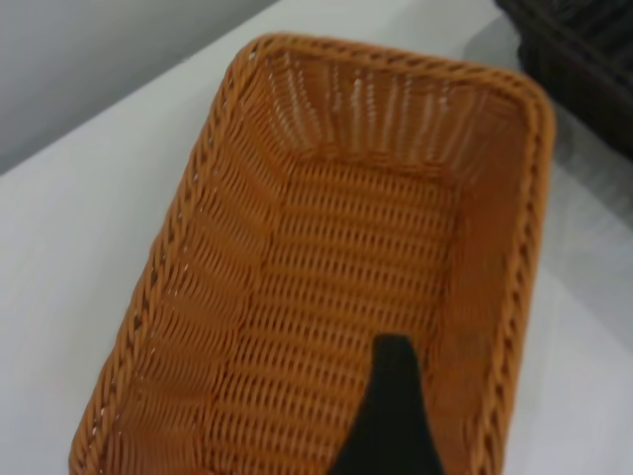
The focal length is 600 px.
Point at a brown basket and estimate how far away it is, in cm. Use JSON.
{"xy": [336, 278], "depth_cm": 39.2}
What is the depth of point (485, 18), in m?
0.48
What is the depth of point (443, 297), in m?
0.38
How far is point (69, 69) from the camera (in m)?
0.49
